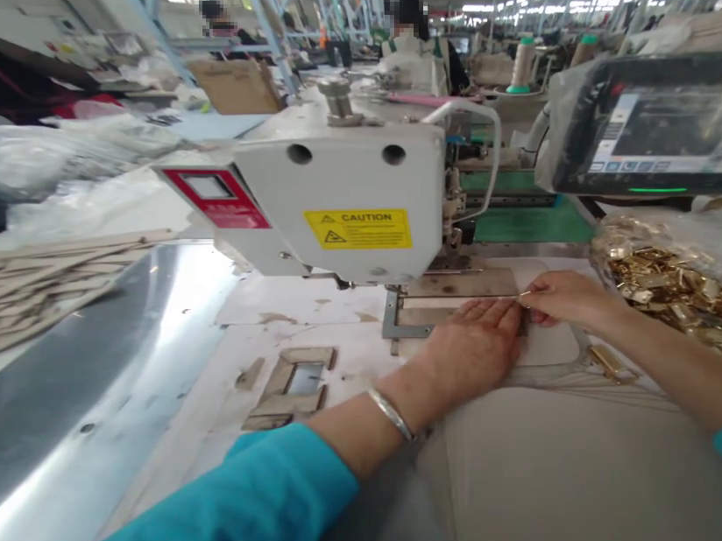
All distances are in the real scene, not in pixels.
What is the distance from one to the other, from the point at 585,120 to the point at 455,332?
0.273 meters

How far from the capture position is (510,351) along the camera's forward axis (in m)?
0.239

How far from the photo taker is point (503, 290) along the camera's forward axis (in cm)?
32.5

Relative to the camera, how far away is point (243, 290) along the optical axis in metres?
0.418

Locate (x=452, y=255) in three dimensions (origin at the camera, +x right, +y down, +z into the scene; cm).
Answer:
(13.1, -2.8, 38.5)

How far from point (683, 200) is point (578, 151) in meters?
0.529

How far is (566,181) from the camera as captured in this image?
23.2 cm

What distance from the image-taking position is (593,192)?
0.761 feet

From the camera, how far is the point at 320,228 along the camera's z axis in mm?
192

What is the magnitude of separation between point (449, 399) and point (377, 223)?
18.7cm

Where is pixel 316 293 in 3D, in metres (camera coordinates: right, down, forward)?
(-0.052, 0.039, 0.390)

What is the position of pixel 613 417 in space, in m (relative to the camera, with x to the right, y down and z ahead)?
(0.207, 0.166, 0.192)

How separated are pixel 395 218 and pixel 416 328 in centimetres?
19.6

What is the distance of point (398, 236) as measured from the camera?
0.609ft

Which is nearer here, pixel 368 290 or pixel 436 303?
pixel 436 303

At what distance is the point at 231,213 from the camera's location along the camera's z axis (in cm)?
20.3

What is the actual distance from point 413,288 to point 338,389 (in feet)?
0.530

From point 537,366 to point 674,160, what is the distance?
300 mm

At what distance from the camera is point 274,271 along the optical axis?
0.847 feet
